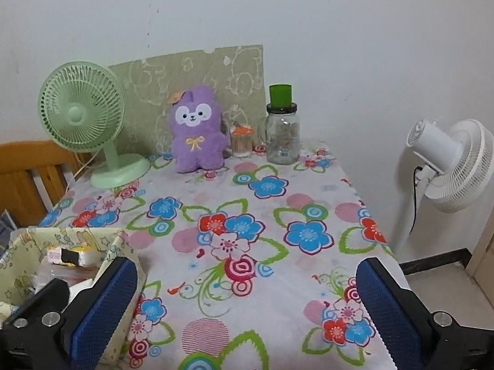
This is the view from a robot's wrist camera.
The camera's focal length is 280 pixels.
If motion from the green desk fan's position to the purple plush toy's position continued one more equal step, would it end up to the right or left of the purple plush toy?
Right.

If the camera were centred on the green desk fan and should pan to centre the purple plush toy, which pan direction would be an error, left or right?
Left.

